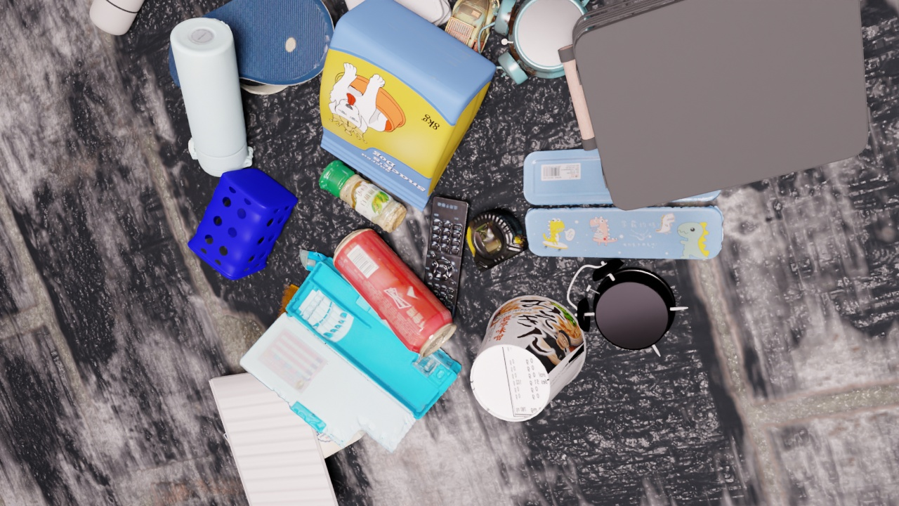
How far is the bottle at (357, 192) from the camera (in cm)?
79.5
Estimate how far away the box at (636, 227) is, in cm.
69.5
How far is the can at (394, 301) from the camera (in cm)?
77.9
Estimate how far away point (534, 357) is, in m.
0.66
